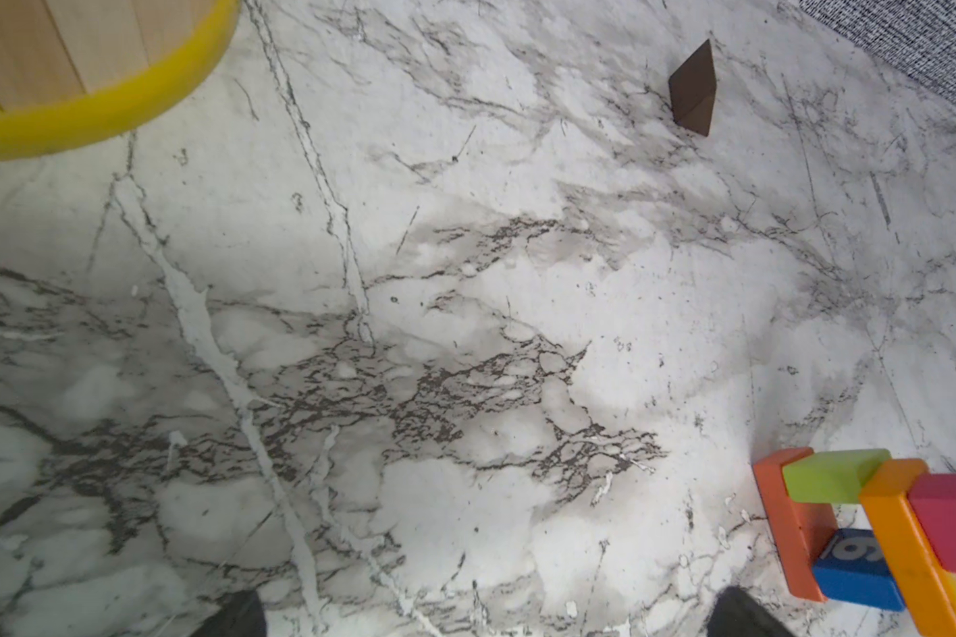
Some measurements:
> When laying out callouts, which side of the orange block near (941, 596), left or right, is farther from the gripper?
right
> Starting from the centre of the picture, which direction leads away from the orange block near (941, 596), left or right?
left
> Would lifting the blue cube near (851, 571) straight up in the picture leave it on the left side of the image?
no
